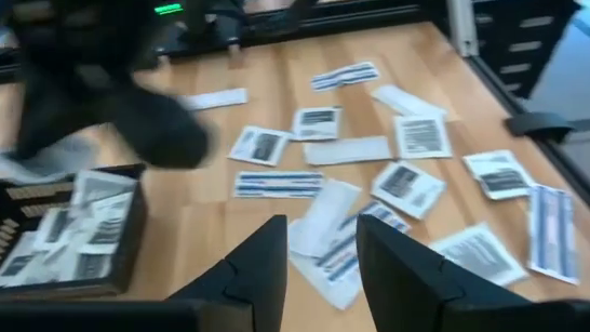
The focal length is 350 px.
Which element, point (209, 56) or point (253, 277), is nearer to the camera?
point (253, 277)

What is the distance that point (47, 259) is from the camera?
0.281 meters

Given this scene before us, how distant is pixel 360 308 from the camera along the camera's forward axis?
263 millimetres

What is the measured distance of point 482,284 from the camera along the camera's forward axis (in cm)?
6.4

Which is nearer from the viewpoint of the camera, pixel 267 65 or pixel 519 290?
pixel 519 290

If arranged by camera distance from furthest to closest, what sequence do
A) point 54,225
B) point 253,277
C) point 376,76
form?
point 376,76
point 54,225
point 253,277

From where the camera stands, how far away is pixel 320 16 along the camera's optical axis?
551 millimetres

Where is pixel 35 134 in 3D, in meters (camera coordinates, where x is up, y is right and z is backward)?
(0.019, -0.159, -0.211)

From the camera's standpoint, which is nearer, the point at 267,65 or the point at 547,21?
the point at 267,65

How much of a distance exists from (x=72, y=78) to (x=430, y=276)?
20.7cm

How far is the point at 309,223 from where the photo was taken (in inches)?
12.52

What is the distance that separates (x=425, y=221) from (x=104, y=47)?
0.274m

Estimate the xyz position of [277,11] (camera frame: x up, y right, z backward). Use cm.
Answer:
(24.8, -2.9, -56.5)

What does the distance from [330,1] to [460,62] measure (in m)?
0.238

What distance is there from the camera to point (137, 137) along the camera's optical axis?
0.596ft

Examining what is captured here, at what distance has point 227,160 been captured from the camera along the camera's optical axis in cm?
38.4

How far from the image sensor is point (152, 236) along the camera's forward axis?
0.325 meters

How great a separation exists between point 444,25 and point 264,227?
21.28 inches

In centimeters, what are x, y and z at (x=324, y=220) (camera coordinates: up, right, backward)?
(-4.9, 2.7, -31.8)

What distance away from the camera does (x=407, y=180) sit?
0.338 meters

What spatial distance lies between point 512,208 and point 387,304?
11.27 inches

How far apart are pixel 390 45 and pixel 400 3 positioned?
100 mm

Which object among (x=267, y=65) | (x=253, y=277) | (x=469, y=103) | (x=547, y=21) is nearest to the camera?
(x=253, y=277)
